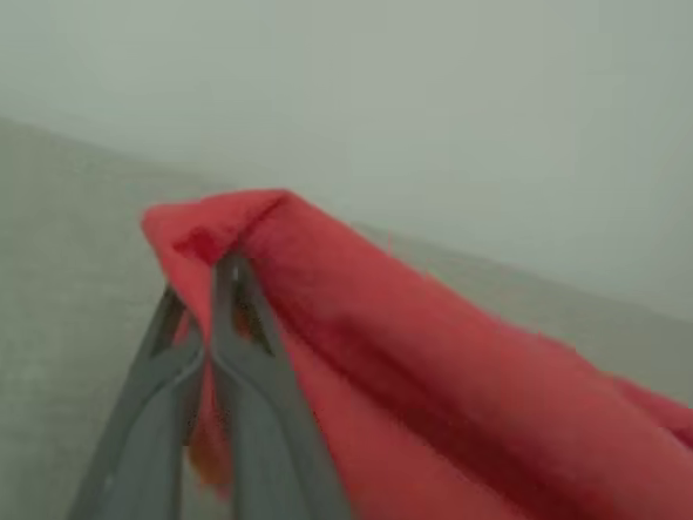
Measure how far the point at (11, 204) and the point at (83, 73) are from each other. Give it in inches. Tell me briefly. Close to 10.7 in.
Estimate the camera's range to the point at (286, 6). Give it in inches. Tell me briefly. Depth: 19.0 in.
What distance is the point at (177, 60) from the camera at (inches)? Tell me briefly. Roughly 19.1 in.
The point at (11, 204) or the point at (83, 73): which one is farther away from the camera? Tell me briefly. The more distant is the point at (83, 73).
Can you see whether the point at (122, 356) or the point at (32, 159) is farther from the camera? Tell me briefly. That's the point at (32, 159).
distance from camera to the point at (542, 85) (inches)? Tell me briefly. I'd say 22.9 in.
